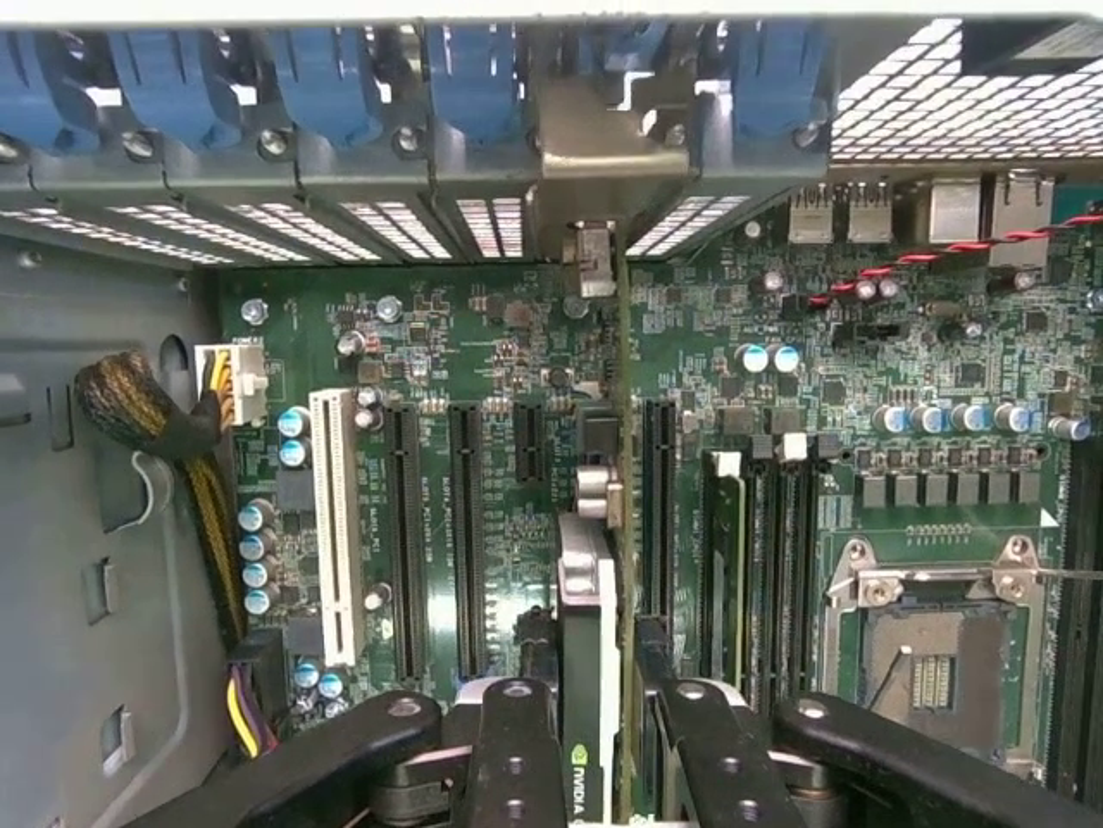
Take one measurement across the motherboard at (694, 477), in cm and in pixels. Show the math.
Physical size ≈ 27.7 cm
Opposite edges: (234, 448), (1065, 502)
Apparent size = √((1065 − 234)² + (502 − 448)²) = 833 px
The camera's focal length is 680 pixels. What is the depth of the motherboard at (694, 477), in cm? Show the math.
Depth = focal length × physical size / apparent size = 680 × 27.7 / 833 = 22.6 cm
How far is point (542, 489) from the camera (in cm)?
22.2
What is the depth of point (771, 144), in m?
0.105
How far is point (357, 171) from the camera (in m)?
0.104
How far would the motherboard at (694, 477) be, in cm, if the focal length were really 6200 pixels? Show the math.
Depth = focal length × physical size / apparent size = 6200 × 27.7 / 833 = 206.2 cm
